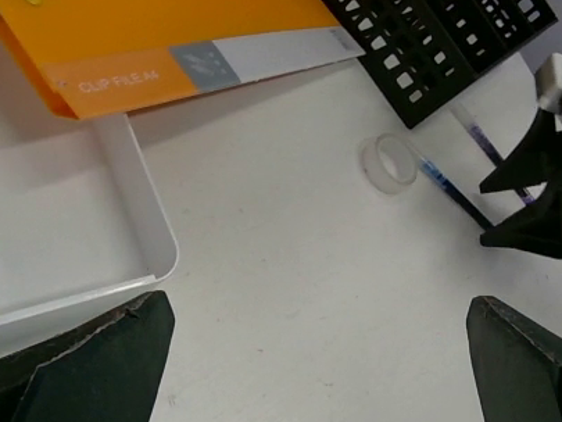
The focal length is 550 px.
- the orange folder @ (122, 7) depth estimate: 325 mm
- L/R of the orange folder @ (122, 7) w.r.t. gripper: left
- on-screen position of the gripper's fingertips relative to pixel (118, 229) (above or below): below
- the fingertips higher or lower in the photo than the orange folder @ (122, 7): lower
